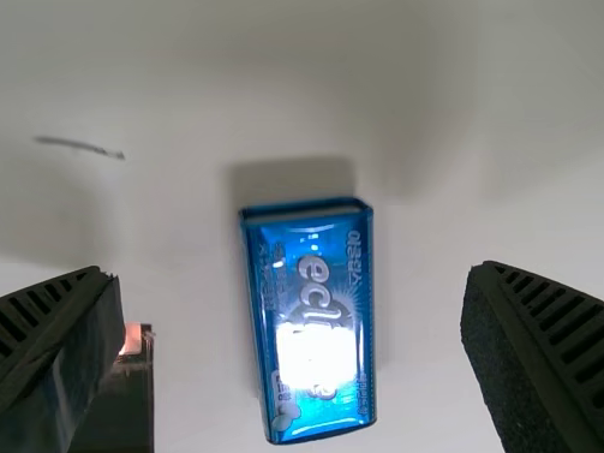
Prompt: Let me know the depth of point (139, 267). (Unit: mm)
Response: 145

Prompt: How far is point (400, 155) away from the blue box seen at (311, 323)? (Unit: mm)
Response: 60

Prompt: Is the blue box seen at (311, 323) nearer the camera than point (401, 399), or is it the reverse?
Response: blue box seen at (311, 323)

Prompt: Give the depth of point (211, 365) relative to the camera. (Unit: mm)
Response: 161

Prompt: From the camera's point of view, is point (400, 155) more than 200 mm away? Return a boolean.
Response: False

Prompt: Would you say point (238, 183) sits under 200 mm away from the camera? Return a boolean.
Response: True

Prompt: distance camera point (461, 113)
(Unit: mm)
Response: 148

